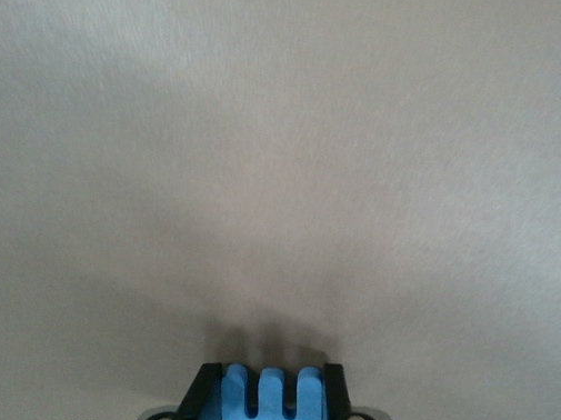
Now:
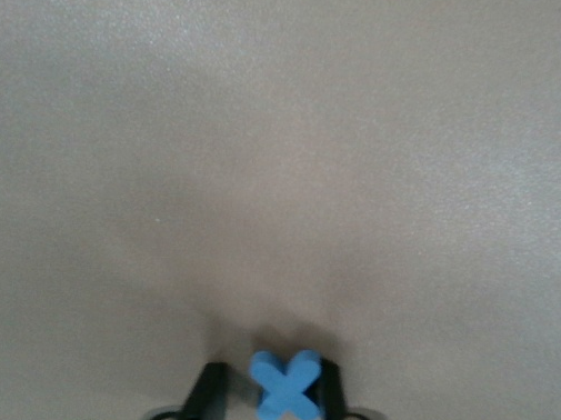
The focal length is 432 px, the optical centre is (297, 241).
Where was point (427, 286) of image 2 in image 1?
[450, 383]
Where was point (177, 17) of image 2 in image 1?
[221, 159]
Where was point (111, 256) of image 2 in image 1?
[162, 370]
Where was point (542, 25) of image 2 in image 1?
[546, 157]
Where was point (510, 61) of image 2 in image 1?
[519, 189]
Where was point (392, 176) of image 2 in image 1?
[418, 290]
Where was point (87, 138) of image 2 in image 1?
[138, 267]
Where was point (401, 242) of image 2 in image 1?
[427, 347]
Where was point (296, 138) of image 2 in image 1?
[330, 261]
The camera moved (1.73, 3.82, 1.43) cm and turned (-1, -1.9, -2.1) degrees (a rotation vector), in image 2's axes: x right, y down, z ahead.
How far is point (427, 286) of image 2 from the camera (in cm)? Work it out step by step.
Match in image 1: (450, 383)
Lens distortion: small
Without the rotation = (450, 383) rotated by (1, 1.9, 2.1) degrees = (460, 382)
Disparity in y = 382 − 286 = 96 px
Pixels from centre = 382 − 241 = 141 px
Depth = (focal length × move down − pixels from centre × move ahead) ÷ disparity = (432 × 3.82 − 141 × 1.43) ÷ 96 = (1650.24 − 201.63) ÷ 96 = 1448.61 ÷ 96 = 15.1 cm
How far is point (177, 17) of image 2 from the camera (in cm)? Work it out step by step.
Match in image 1: (221, 159)
Lens distortion: small
Without the rotation = (221, 159) rotated by (1, 1.9, 2.1) degrees = (239, 149)
Disparity in y = 149 − 17 = 132 px
Pixels from centre = 149 − 241 = -92 px
Depth = (focal length × move down − pixels from centre × move ahead) ÷ disparity = (432 × 3.82 − (-92) × 1.43) ÷ 132 = (1650.24 − (-131.56)) ÷ 132 = 1781.8 ÷ 132 = 13.5 cm
